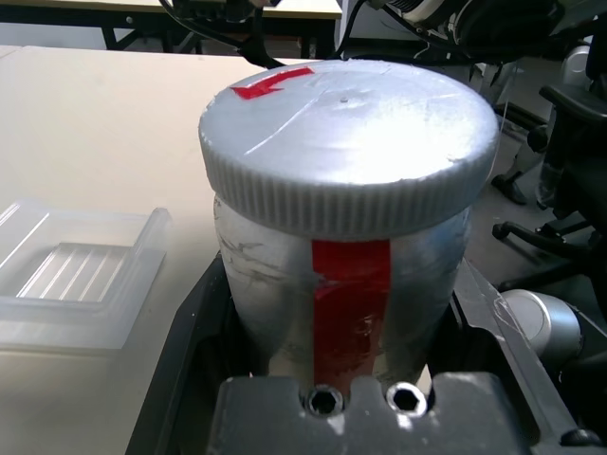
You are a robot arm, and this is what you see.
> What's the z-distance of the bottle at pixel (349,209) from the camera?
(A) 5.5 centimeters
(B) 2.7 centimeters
A
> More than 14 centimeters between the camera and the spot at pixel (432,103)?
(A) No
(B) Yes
A
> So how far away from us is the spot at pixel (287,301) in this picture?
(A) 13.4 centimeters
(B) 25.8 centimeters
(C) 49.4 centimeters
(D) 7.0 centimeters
D
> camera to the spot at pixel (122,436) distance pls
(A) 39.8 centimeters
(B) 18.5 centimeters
B
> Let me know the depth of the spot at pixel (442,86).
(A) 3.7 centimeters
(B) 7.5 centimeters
B
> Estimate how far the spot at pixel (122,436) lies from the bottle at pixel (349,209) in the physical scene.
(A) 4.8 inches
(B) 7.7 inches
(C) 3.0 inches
B
